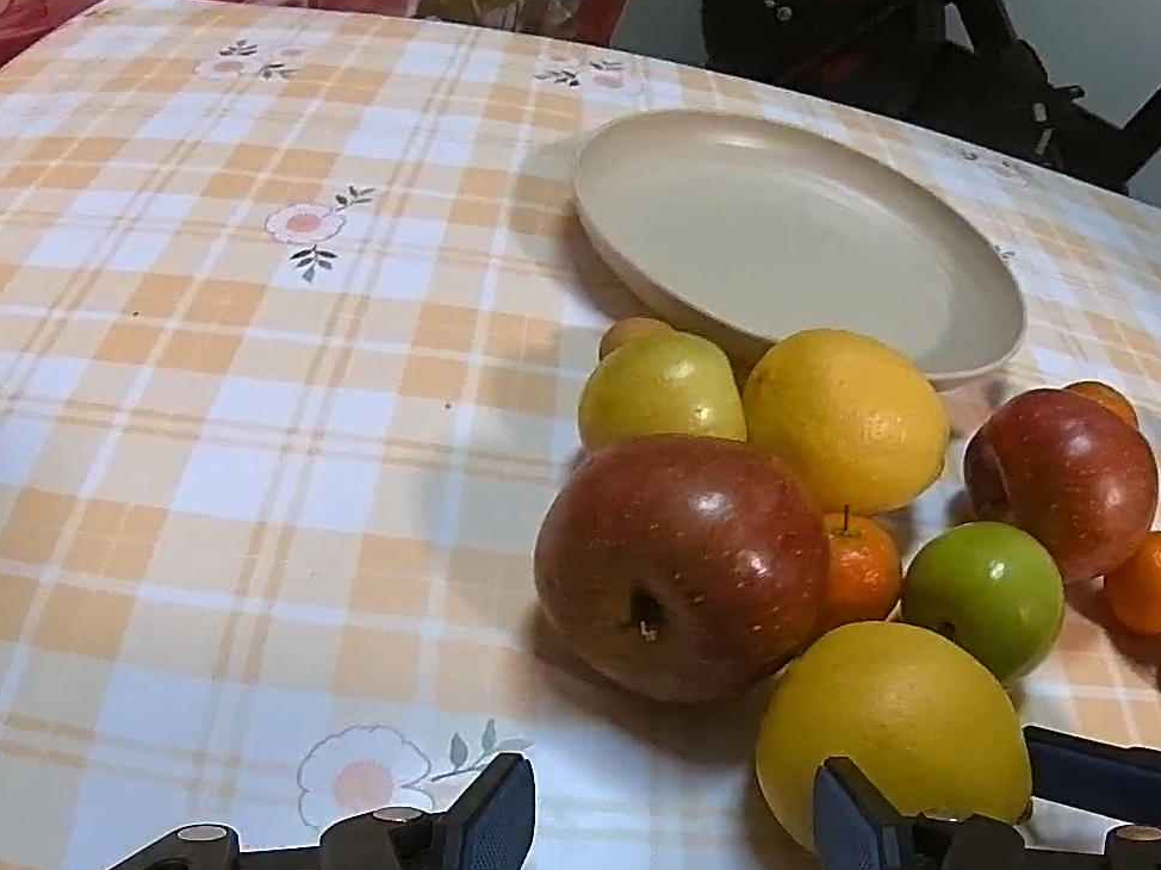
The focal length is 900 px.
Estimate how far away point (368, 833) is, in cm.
9.8
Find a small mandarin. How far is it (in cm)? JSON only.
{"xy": [862, 570], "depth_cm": 22.5}
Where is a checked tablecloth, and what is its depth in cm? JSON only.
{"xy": [129, 427], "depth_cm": 22.7}
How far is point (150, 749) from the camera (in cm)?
17.6
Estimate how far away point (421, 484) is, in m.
0.242
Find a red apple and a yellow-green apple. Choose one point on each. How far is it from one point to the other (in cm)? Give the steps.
Red apple: pixel (683, 570), depth ≈ 17.7 cm
Yellow-green apple: pixel (665, 391), depth ≈ 23.1 cm
Offset across the image ≈ 4.7 cm
Depth offset = 23.1 - 17.7 = 5.4 cm
Straight-line distance = √(offset across the image² + depth offset²) = √(4.7² + 5.4²) = 7.2 cm
